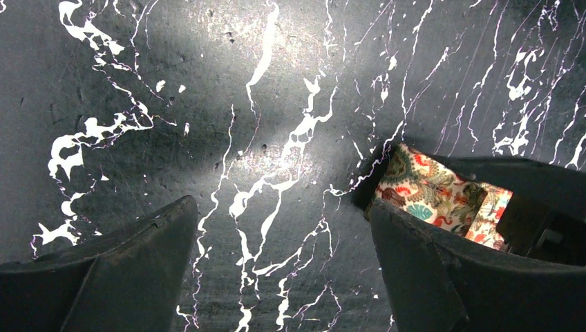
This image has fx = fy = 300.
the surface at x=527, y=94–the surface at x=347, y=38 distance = 18.7 centimetres
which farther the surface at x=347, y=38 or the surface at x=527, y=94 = the surface at x=527, y=94
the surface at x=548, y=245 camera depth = 16.2 centimetres
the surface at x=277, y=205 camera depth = 22.1 centimetres
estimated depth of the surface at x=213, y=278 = 22.7 centimetres
